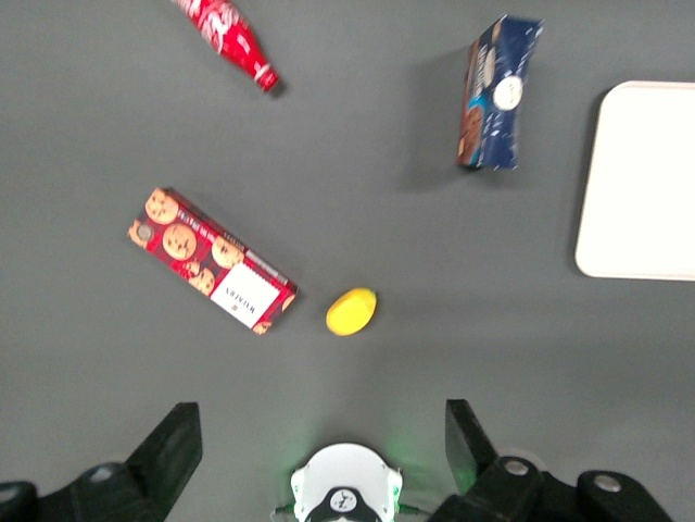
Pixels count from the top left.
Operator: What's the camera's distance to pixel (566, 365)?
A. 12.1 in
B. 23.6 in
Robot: B
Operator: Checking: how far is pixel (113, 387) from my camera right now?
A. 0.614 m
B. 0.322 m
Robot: A
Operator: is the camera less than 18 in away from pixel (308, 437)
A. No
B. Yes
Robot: A
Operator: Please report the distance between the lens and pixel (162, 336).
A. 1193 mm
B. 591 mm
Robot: B
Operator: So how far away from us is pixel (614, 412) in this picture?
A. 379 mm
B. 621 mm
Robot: B
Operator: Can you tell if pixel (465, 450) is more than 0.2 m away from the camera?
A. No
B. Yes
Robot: A
